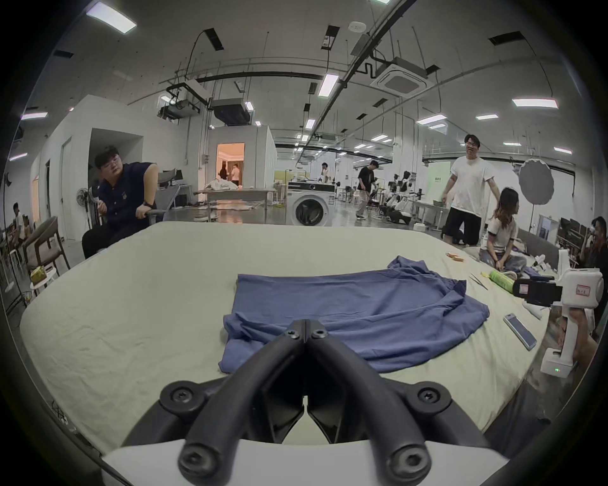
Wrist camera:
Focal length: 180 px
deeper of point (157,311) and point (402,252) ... point (402,252)
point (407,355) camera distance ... 24.9 centimeters
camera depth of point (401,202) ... 464.8 centimeters
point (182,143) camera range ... 491.4 centimeters
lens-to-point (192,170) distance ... 533.0 centimeters
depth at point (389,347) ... 27.2 centimeters
